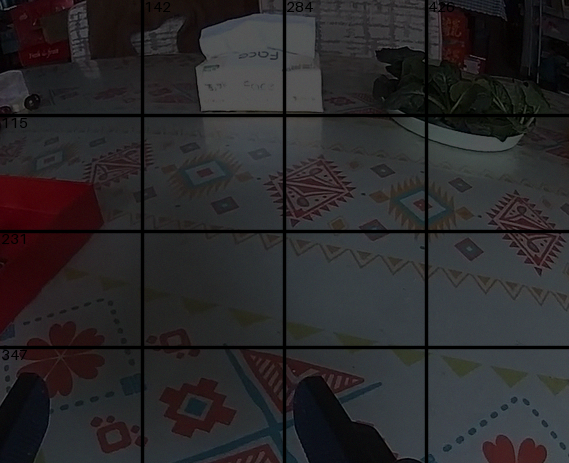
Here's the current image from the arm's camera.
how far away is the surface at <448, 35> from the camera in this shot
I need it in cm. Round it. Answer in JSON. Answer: {"estimate_cm": 202}
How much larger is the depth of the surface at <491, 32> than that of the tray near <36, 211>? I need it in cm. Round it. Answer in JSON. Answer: {"estimate_cm": 257}
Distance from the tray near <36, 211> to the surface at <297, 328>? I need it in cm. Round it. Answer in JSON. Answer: {"estimate_cm": 25}
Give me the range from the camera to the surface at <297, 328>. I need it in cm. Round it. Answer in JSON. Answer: {"estimate_cm": 24}
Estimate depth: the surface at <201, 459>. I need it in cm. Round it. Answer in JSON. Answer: {"estimate_cm": 17}
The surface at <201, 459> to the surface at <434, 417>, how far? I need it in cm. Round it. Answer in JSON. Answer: {"estimate_cm": 11}
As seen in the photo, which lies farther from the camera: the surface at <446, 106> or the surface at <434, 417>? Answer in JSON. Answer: {"estimate": "surface at <446, 106>"}
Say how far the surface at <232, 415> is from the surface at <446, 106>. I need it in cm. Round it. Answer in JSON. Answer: {"estimate_cm": 38}
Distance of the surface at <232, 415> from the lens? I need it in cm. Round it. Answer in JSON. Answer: {"estimate_cm": 19}
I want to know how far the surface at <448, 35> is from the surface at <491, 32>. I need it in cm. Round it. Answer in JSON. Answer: {"estimate_cm": 131}
